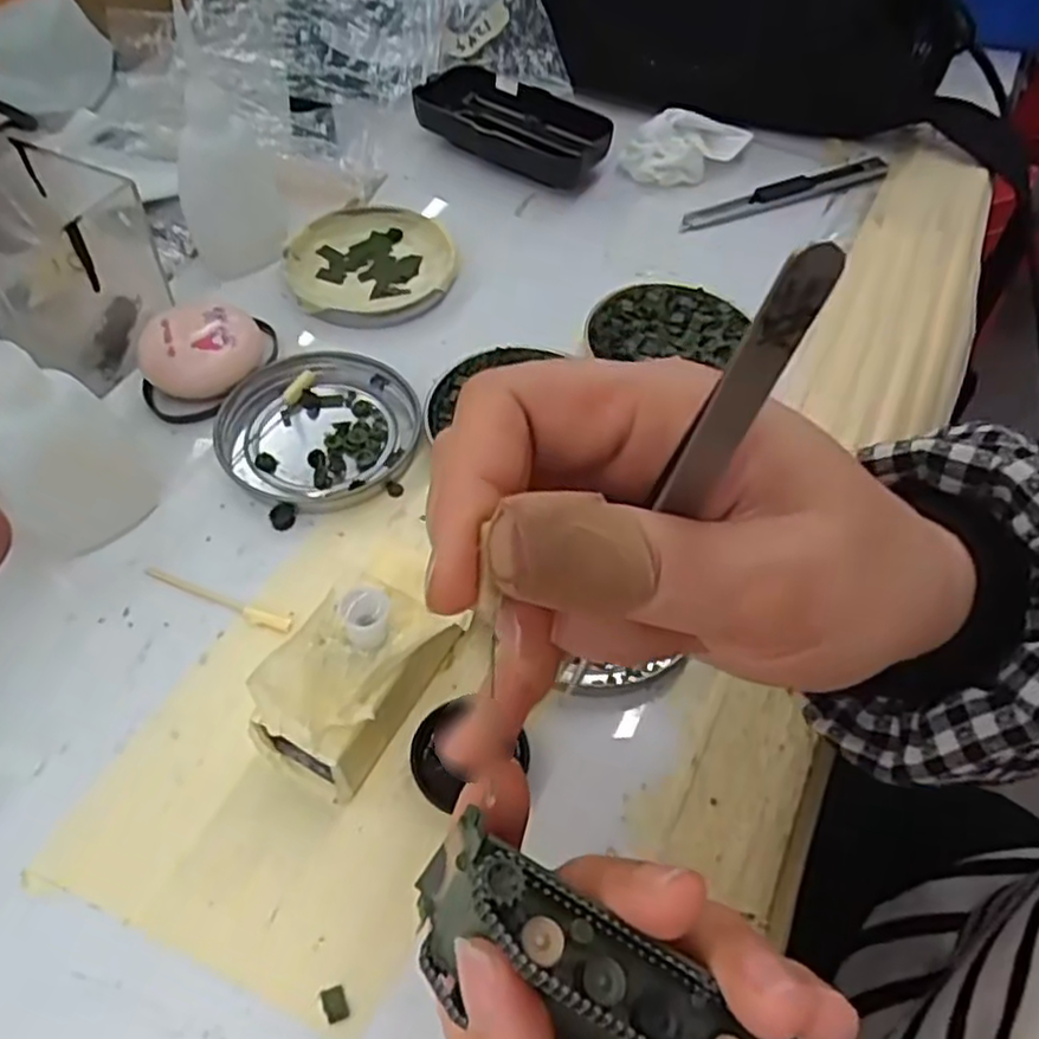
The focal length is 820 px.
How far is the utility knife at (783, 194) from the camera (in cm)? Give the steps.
Edges: (681, 220), (888, 166)
Physical span across the line of sight ≈ 11.5 cm
Span in pixels = √((888 - 681)² + (220 - 166)²) = 214 px
Depth = focal length · physical span / span in pixels = 820 · 11.5 / 214 = 44.1 cm
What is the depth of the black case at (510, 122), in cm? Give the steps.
Edges: (419, 85), (600, 161)
Physical span across the line of sight ≈ 10.9 cm
Span in pixels = √((600 - 419)² + (161 - 85)²) = 196 px
Depth = focal length · physical span / span in pixels = 820 · 10.9 / 196 = 45.6 cm
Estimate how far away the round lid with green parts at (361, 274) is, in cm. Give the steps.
Edges: (284, 266), (457, 266)
Physical span across the line of sight ≈ 8.4 cm
Span in pixels = 457 - 284 = 173 px
Depth = focal length · physical span / span in pixels = 820 · 8.4 / 173 = 39.8 cm
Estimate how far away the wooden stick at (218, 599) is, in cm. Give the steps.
Edges: (146, 574), (292, 627)
Physical span across the line of sight ≈ 5.4 cm
Span in pixels = √((292 - 146)² + (627 - 574)²) = 155 px
Depth = focal length · physical span / span in pixels = 820 · 5.4 / 155 = 28.6 cm
